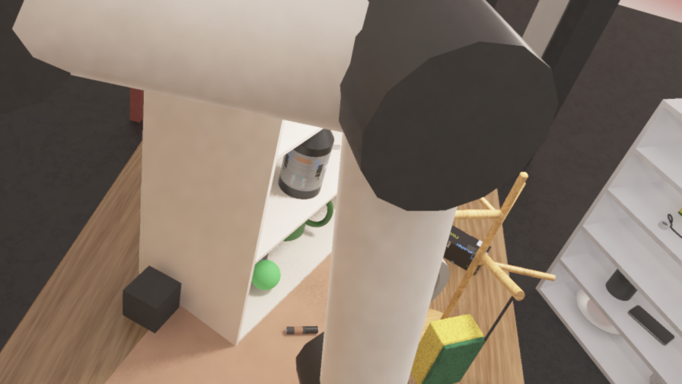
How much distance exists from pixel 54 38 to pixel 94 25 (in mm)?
26

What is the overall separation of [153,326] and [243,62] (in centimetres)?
55.1

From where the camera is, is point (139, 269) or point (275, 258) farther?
point (275, 258)

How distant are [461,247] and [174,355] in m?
0.479

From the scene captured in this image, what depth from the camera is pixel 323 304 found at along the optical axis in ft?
2.867

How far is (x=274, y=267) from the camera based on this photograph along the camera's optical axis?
84.3 cm

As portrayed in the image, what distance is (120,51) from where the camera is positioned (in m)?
0.315

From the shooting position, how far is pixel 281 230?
0.738 meters

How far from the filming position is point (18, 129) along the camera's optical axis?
7.047 ft

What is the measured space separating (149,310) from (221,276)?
104mm

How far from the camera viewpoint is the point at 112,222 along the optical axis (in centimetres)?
89.8

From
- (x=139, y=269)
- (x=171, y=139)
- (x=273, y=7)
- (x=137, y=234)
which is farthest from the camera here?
(x=137, y=234)

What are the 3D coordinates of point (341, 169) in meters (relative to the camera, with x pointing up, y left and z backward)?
(0.014, 0.000, -0.371)

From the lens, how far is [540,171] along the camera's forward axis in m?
2.749

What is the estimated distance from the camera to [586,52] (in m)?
2.395

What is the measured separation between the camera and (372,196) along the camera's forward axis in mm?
347

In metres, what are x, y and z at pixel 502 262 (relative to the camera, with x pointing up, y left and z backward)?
(-0.121, -0.279, -1.036)

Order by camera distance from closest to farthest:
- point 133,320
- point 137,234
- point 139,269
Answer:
point 133,320 < point 139,269 < point 137,234

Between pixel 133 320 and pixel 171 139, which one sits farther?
pixel 133 320

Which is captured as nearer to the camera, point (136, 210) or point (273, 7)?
point (273, 7)

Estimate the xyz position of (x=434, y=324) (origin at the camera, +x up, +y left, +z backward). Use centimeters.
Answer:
(-15.5, -10.9, -70.3)

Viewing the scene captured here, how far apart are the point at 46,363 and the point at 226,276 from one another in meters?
0.233

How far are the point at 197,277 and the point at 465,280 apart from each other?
1.120ft
